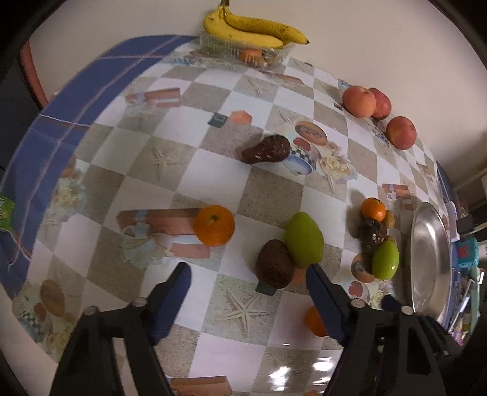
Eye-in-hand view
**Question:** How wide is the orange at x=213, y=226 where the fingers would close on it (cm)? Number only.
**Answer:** 3.4

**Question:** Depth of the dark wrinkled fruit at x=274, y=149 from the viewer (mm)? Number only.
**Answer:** 188

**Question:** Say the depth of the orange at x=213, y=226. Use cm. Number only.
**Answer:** 15.0

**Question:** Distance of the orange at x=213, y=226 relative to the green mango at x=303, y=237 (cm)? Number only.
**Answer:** 7.7

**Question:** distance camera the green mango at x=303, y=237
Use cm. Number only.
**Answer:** 15.7

